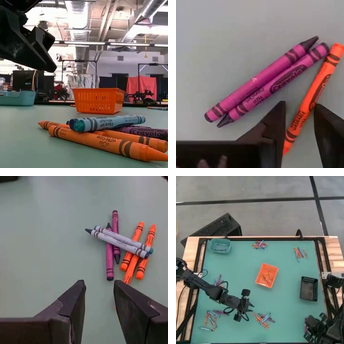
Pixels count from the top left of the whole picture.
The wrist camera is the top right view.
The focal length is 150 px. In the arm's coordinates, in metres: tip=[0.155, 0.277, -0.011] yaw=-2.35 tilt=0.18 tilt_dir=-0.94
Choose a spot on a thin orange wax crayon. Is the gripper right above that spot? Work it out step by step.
Thin orange wax crayon: pixel (313, 95)
Spot straight below the gripper: (297, 110)
Error right in the image: about 0.010 m
Error up in the image: about 0.013 m
Image right, in the arm's axes = (cos(yaw), sin(yaw)) = (cos(-2.35), sin(-2.35)) = (-0.703, -0.711)
Image up, in the arm's axes = (-sin(yaw), cos(yaw)) = (0.711, -0.703)
Move = error right * image right + error up * image up = 0.010 * (-0.703, -0.711) + 0.013 * (0.711, -0.703) = (0.002, -0.016) m
New position = tip + move = (0.155, 0.277) + (0.002, -0.016) = (0.157, 0.261) m
Length of the move = sqrt(0.002^2 + (-0.016)^2) = 0.016 m
Lined up (within 0.02 m)? 0.016 < 0.02, so yes
